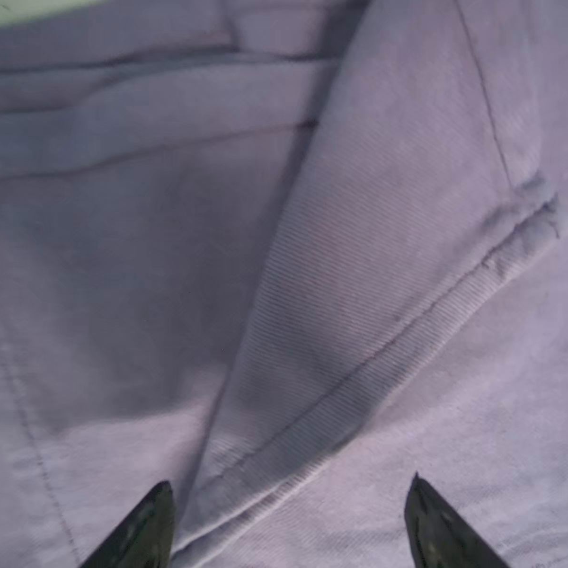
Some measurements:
### Looking at this photo, what's the depth of the cloth at (201, 239)? Report lengths in cm. Tell me briefly.
Depth: 11.3 cm.

### How far across, left or right, is the cloth at (201, 239) from the jaws? Report lengths in cm. Answer in a sentence.
It comes to 3.2 cm left.

### Am I supposed to move up or down in my camera frame to point at the cloth at (201, 239)? Tell me briefly.
Direction: up.

